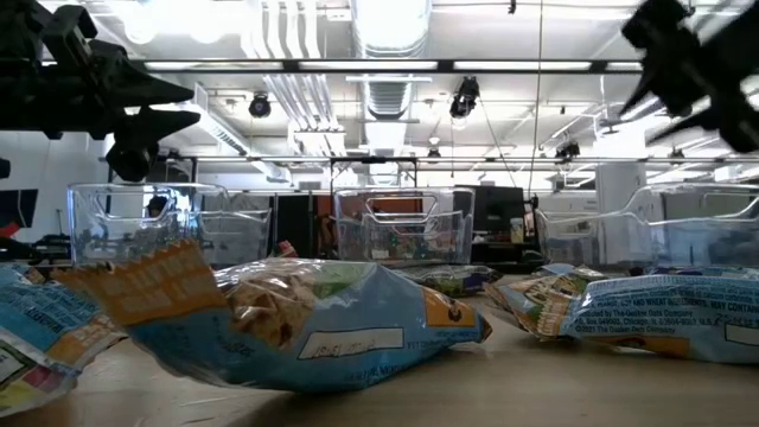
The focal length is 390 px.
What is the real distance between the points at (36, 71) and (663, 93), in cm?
70.5
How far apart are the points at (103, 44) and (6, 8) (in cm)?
7.9
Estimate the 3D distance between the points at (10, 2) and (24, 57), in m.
0.05
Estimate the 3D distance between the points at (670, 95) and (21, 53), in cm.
70.1
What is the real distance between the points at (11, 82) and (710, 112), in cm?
66.2
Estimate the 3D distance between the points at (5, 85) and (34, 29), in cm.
7.3
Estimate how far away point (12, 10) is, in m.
0.38
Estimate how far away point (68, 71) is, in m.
0.33
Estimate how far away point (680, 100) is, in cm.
44.3
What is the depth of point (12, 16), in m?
0.38
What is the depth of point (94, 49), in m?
0.42
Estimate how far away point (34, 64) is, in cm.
41.3
